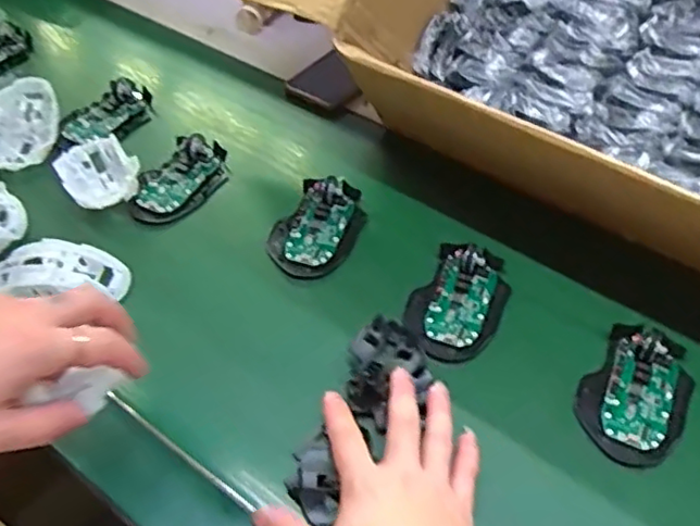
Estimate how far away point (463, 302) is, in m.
0.56
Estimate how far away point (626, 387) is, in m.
0.51
